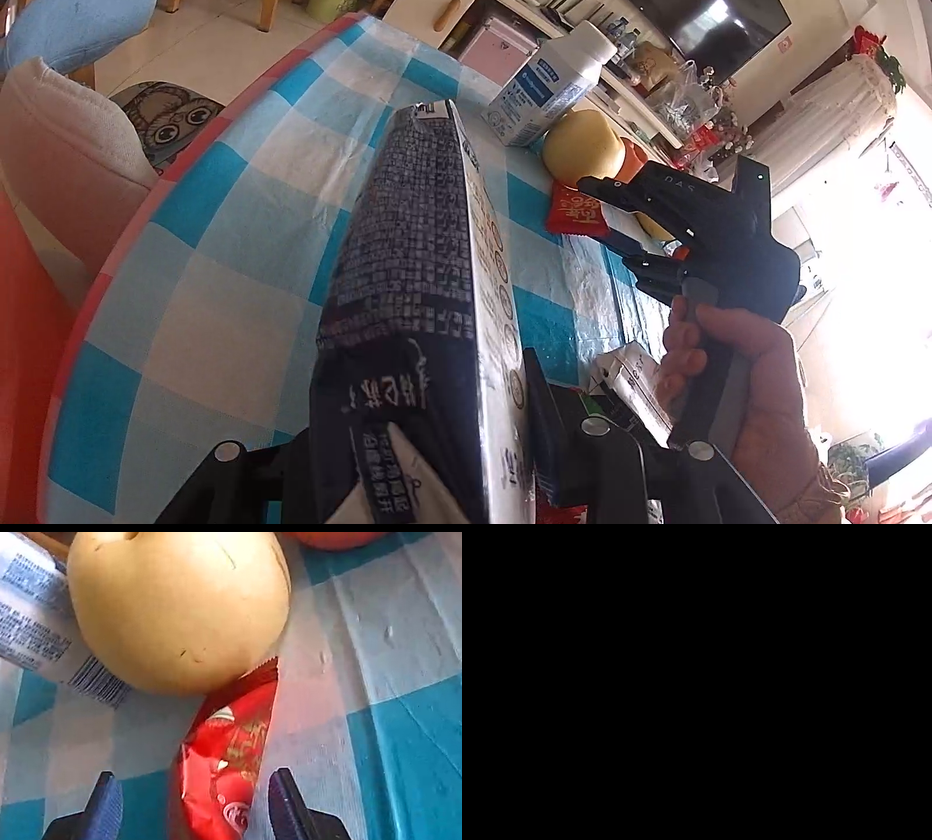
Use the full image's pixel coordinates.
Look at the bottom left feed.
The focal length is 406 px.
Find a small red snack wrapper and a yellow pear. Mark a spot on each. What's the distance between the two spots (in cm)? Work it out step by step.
Small red snack wrapper: at (227, 776), depth ≈ 12.1 cm
Yellow pear: at (180, 585), depth ≈ 11.9 cm
Difference across the image ≈ 5.9 cm
Depth difference = 12.1 − 11.9 = 0.2 cm
Total distance = √(difference across the image² + depth difference²) = √(5.9² + 0.2²) = 5.9 cm
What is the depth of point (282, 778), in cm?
11.2
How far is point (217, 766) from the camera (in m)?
0.122
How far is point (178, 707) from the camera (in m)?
0.178
